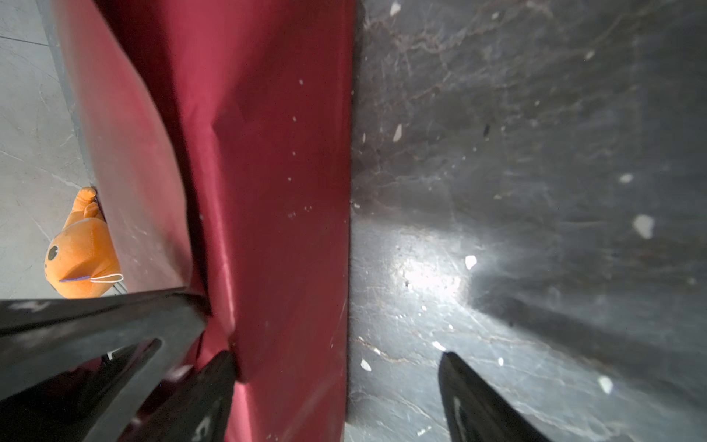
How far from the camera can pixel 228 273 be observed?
0.082 m

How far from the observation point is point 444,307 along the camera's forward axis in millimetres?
120

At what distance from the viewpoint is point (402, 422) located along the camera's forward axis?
0.508 feet

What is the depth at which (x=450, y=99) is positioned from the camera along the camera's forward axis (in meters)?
0.097

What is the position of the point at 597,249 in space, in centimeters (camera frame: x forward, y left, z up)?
(8.3, -8.7, -0.9)

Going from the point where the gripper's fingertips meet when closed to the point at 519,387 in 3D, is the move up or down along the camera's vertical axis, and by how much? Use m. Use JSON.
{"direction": "down", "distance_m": 0.018}

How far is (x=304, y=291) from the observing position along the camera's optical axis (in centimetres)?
11.4

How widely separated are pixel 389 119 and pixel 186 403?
0.120m

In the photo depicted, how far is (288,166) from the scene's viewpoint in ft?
0.301

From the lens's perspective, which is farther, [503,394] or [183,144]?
[503,394]

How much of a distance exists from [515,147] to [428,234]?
46 millimetres

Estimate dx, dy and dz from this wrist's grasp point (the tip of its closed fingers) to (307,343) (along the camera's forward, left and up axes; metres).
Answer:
(0.029, 0.015, -0.007)

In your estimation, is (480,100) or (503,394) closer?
(480,100)

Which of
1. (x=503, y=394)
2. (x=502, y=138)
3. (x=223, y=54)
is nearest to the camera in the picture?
(x=223, y=54)

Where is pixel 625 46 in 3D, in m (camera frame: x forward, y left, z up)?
(0.070, -0.081, 0.046)

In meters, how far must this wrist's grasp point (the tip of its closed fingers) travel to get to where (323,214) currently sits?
0.058

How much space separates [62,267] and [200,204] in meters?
0.470

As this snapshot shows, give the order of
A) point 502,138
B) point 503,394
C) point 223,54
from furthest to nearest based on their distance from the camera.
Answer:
point 503,394 → point 502,138 → point 223,54

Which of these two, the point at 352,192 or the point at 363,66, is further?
the point at 352,192

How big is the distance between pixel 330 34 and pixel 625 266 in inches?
5.00

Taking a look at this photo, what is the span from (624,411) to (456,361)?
64 mm

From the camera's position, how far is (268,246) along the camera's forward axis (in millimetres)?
92

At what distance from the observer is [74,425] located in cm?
9.3

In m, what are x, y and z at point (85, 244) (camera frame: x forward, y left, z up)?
(0.381, 0.391, -0.032)

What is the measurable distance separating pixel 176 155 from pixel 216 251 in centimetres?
3.2

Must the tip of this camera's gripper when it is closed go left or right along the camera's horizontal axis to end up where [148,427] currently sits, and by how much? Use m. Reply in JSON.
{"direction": "left", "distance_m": 0.046}

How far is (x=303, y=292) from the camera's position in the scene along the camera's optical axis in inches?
4.45
